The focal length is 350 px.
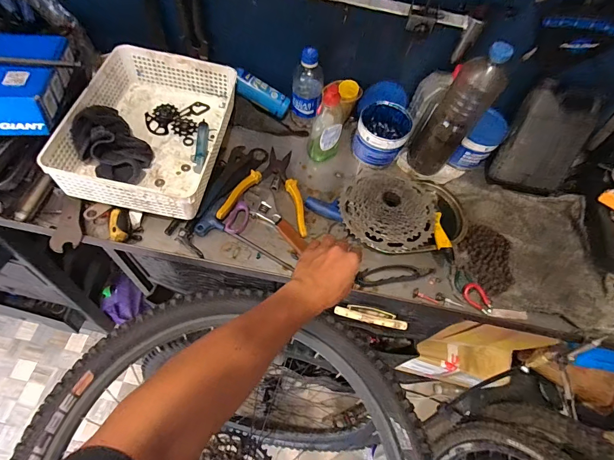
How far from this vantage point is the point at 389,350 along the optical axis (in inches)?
32.62

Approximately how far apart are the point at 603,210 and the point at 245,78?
726 millimetres

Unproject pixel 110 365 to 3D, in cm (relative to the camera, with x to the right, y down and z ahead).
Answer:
(-36.1, 24.8, 61.7)

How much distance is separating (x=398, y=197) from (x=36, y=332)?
143.3cm

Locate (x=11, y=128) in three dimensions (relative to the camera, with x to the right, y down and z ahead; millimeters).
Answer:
(-463, -158, 520)

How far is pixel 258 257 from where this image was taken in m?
0.601

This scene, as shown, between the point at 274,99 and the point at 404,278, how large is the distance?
1.459 feet

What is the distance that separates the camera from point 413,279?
1.962 feet

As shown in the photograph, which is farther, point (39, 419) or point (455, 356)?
point (455, 356)

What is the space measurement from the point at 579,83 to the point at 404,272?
1.484ft

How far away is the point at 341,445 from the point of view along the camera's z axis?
110.8 centimetres

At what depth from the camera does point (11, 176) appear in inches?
22.67

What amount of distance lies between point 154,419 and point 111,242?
1.343ft

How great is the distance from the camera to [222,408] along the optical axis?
313 mm

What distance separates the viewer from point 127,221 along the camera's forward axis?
601 mm

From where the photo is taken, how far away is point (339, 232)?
0.641 m

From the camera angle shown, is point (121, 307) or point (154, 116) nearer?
point (154, 116)

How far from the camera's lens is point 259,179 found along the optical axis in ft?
2.165

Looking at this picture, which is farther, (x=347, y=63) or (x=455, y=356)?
(x=455, y=356)

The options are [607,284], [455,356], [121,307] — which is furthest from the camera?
[121,307]

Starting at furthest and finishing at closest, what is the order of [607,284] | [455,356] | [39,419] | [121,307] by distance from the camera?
[121,307]
[455,356]
[607,284]
[39,419]

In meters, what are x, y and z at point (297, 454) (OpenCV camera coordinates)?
(-0.037, 0.767, 1.178)

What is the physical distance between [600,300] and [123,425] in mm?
745
